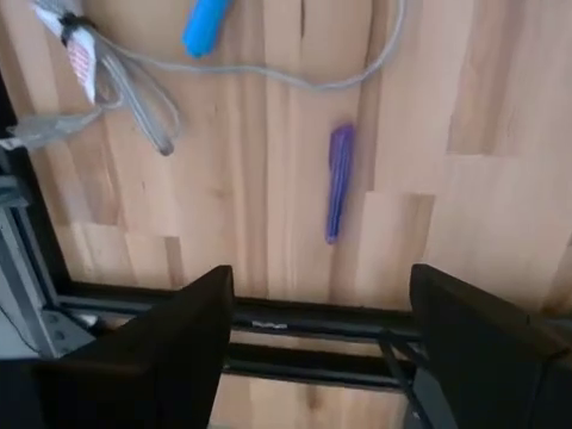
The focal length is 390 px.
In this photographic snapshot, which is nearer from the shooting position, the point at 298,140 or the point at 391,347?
the point at 298,140

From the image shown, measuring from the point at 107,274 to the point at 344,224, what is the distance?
207mm

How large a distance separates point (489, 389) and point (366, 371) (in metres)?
0.26

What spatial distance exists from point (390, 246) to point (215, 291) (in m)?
0.21

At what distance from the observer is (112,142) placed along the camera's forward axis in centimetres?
26.8

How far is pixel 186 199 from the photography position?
0.925 ft

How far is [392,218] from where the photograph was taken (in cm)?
26.6

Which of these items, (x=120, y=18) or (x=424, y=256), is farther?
(x=424, y=256)

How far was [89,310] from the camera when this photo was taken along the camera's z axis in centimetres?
33.0

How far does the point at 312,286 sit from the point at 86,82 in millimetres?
208

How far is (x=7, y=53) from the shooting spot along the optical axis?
0.25 metres

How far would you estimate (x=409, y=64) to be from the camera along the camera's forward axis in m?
0.22

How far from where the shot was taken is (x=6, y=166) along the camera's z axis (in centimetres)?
27.2

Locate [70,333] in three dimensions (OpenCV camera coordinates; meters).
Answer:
(-0.191, 0.105, 0.342)

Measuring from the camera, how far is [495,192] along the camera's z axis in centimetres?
24.6

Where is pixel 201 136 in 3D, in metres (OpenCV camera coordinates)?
(-0.056, -0.052, 0.257)

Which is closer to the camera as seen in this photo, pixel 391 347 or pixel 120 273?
pixel 391 347

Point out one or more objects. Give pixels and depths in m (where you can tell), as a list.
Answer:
- purple marker (340, 180): 0.252 m
- grey cable (299, 81)
